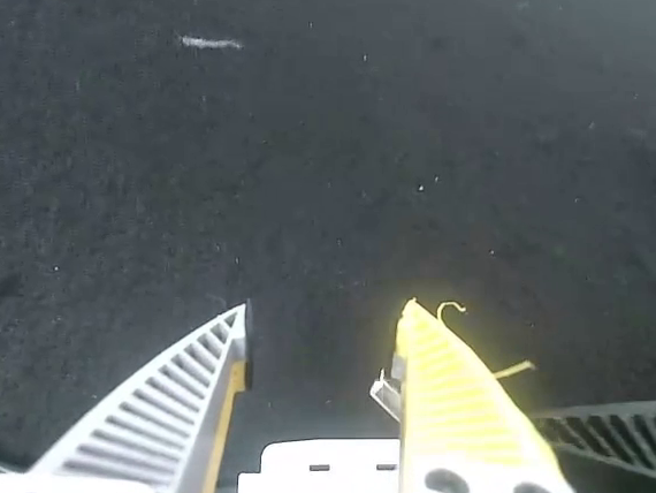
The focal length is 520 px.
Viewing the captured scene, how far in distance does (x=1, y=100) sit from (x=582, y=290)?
277mm

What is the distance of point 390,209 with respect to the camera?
0.245 m

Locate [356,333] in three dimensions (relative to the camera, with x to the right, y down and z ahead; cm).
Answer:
(1.1, 3.5, 21.3)

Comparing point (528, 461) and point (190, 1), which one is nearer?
point (528, 461)

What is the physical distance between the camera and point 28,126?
8.95 inches

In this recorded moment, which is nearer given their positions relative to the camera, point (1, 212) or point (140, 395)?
point (140, 395)

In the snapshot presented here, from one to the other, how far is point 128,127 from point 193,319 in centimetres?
9.9

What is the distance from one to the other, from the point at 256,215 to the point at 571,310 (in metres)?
0.145

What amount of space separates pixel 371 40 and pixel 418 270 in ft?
0.479

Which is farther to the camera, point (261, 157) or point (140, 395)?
point (261, 157)

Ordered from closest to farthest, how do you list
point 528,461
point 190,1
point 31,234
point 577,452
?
point 528,461
point 577,452
point 31,234
point 190,1

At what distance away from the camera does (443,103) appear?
0.287m

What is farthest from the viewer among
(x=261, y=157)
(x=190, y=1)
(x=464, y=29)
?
(x=464, y=29)

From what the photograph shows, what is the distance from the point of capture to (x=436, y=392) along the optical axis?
0.092 meters

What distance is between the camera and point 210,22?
281 mm

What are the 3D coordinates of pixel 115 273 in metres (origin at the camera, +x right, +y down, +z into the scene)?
(-0.084, 0.011, 0.203)

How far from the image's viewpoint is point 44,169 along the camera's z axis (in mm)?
219

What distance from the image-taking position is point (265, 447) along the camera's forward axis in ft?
0.607

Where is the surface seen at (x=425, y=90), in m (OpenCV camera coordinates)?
(0.053, -0.086, 0.289)

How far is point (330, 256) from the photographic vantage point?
227 mm

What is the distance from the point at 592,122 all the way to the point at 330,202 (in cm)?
16.8

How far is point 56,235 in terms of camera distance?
206mm

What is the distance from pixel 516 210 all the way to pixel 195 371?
0.206 meters
